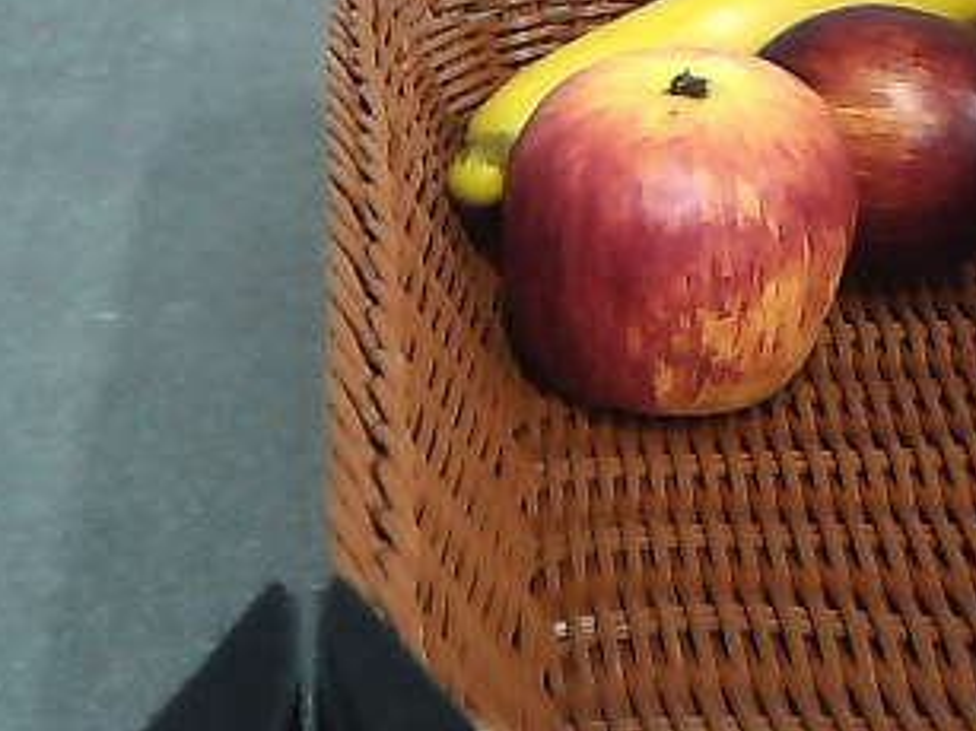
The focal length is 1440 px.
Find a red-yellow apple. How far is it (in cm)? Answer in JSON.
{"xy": [678, 179], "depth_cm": 27.0}
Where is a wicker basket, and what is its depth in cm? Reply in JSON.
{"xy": [926, 640], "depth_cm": 25.4}
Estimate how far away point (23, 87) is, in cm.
48.9
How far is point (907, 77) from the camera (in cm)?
30.7
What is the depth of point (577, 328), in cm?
28.8
